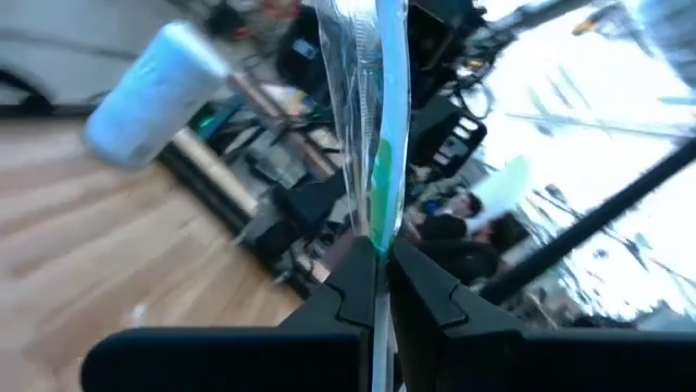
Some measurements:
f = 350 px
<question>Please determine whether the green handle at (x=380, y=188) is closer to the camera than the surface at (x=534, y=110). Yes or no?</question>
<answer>yes</answer>
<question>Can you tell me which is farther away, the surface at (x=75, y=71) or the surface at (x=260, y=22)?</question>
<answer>the surface at (x=260, y=22)</answer>
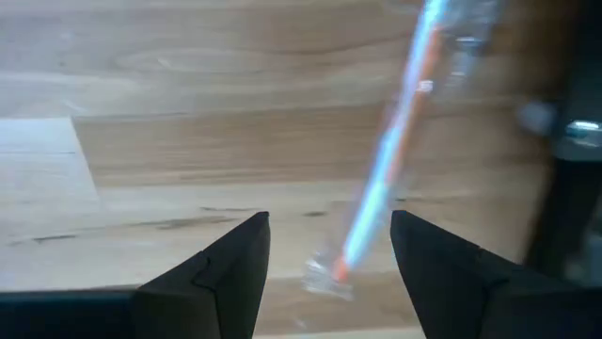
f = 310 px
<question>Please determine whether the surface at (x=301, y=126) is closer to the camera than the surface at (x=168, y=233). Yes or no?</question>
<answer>yes</answer>
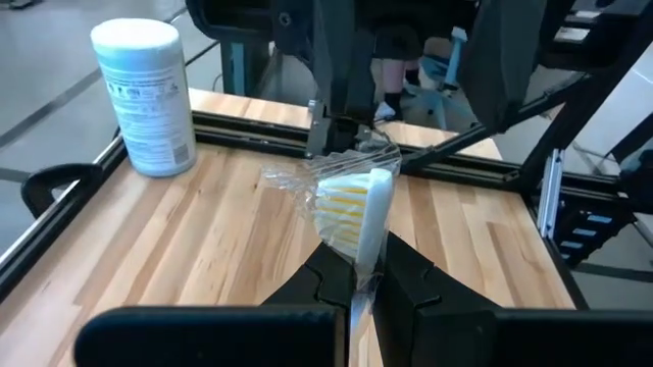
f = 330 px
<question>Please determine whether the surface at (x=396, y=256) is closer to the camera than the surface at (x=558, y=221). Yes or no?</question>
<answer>yes</answer>
